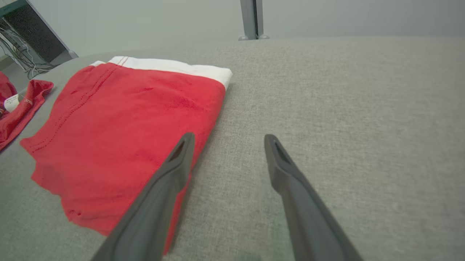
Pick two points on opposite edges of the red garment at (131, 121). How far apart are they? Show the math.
Real size ≈ 17.2 cm
Opposite edges: (52, 193), (195, 65)
Size in pixels = √((195 - 52)² + (193 - 65)²) = 192 px
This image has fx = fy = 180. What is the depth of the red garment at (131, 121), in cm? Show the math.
Distance = focal length · real size / size in pixels = 180 · 17.2 / 192 = 16.1 cm
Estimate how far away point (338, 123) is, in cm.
15.1
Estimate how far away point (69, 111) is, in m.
0.16
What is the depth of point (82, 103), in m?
0.17
